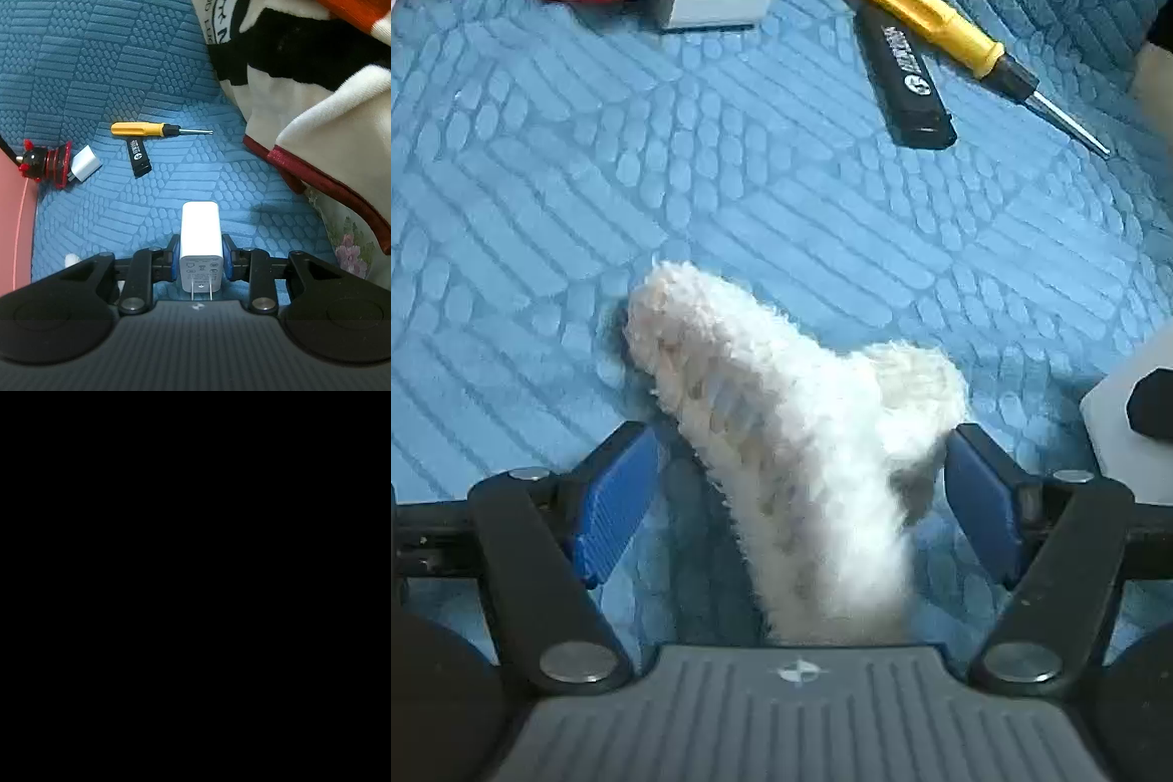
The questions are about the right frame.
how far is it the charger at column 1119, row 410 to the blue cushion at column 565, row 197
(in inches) Roughly 6.9 in in a straight line.
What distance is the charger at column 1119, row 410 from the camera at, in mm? Roughly 196 mm from the viewpoint.
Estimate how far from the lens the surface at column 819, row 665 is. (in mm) I'd say 66 mm.
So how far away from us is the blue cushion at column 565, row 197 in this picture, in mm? Estimated at 222 mm.
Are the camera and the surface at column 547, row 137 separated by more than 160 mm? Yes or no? Yes
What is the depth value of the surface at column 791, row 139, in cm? Estimated at 26.4 cm.
